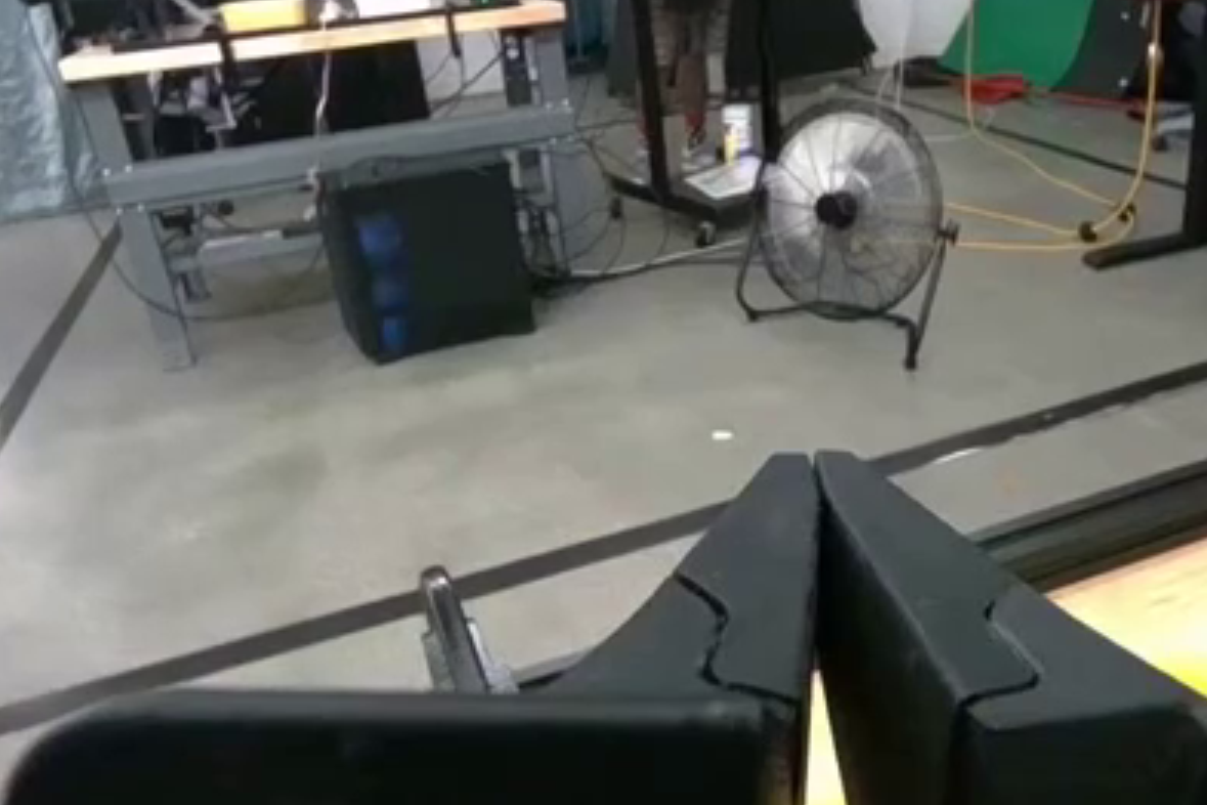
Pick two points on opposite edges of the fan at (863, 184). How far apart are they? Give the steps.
Actual span ≈ 51.4 cm
Opposite edges: (825, 316), (887, 107)
Span in pixels = √((887 − 825)² + (316 − 107)²) = 218 px
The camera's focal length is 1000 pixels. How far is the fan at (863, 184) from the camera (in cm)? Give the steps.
Distance from the camera = focal length × actual span ÷ span in pixels = 1000 × 51.4 ÷ 218 = 235.8 cm
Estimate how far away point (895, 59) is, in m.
4.950
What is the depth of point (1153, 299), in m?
2.510
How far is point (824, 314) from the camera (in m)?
2.471
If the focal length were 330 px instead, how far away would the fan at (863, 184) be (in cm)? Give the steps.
Distance from the camera = focal length × actual span ÷ span in pixels = 330 × 51.4 ÷ 218 = 77.8 cm
